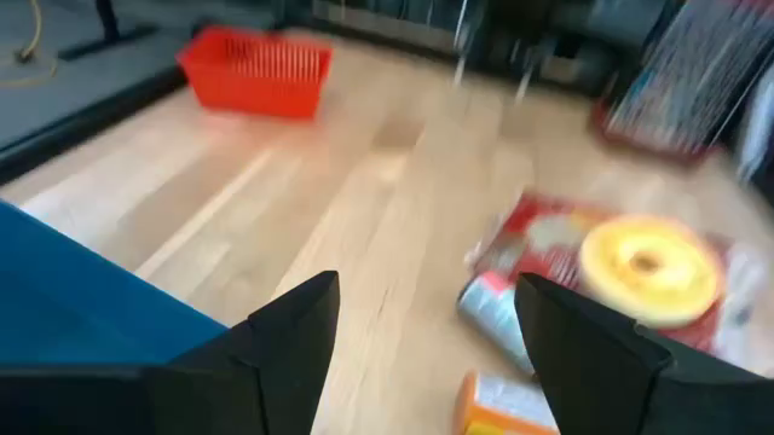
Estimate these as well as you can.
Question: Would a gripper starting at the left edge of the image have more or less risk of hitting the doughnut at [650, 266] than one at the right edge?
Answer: less

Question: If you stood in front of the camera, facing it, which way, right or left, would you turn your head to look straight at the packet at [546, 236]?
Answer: left

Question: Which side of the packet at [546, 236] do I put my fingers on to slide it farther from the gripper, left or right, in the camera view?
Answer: left

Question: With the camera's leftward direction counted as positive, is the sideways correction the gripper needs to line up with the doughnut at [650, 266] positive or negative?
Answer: negative

